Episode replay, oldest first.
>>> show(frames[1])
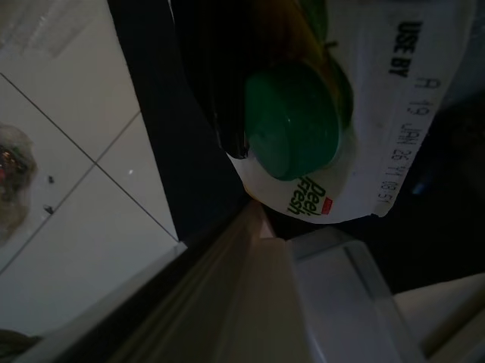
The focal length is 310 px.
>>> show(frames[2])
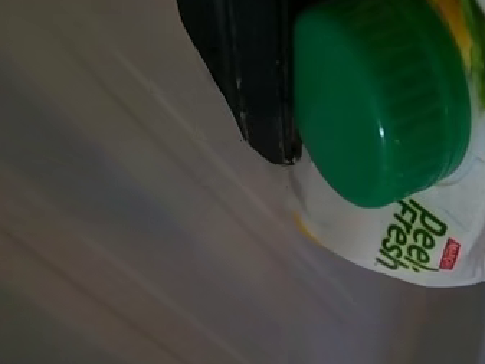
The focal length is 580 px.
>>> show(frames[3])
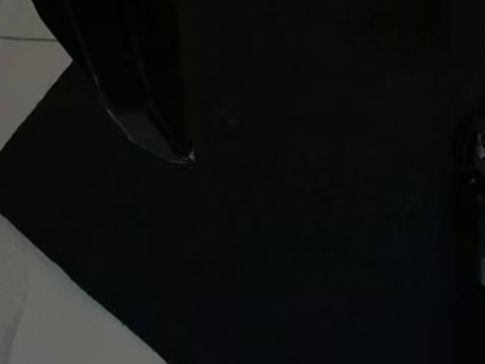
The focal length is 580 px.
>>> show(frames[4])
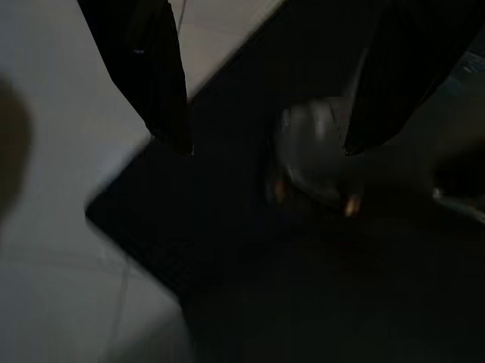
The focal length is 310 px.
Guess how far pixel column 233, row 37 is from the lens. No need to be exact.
689 millimeters.
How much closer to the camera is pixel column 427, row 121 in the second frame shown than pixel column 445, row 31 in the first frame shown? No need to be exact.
43 millimeters.
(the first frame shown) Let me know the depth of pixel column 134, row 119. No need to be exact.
755 millimeters.
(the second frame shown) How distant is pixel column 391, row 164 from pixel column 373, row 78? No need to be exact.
11 millimeters.
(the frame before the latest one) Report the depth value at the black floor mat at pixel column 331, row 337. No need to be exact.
597 millimeters.
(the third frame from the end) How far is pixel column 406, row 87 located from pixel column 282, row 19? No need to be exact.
18 millimeters.
